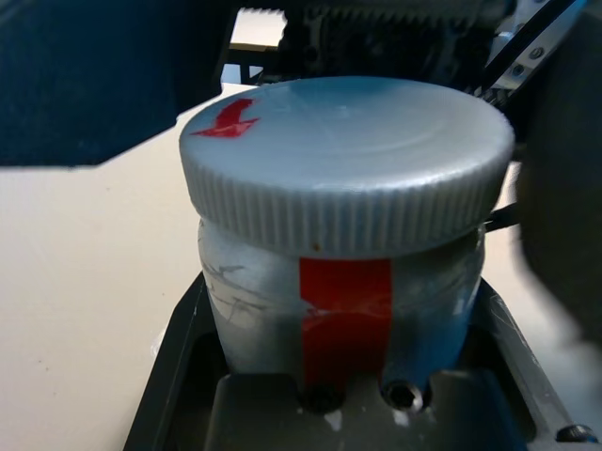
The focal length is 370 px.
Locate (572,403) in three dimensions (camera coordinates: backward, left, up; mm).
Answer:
(-224, -163, -108)

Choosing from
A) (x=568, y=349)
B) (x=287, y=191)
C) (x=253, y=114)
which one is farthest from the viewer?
(x=568, y=349)

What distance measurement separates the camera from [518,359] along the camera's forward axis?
7.3cm

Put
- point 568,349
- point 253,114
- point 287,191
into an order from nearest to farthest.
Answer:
point 287,191, point 253,114, point 568,349

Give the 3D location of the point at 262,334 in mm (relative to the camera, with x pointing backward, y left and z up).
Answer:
(-68, 8, -20)

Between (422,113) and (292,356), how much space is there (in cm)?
5.1

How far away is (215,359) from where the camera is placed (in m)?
0.086

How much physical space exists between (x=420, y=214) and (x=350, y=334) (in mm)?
25

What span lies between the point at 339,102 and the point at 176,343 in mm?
62

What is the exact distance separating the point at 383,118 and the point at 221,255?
39 mm

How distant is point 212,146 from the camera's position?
0.063 metres

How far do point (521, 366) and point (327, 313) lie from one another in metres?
0.041

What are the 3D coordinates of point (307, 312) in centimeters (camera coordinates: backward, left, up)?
(-6.3, -0.1, -1.4)

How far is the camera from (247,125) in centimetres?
6.9

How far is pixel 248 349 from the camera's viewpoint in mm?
73

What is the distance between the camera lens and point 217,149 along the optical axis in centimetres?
6.2

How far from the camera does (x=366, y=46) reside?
10.1cm

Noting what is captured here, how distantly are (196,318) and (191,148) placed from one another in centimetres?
4.2

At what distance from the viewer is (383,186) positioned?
2.04 inches

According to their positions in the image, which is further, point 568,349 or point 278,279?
point 568,349

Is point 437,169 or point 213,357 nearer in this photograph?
point 437,169

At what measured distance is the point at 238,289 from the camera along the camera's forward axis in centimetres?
6.7

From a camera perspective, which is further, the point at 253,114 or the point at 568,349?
the point at 568,349
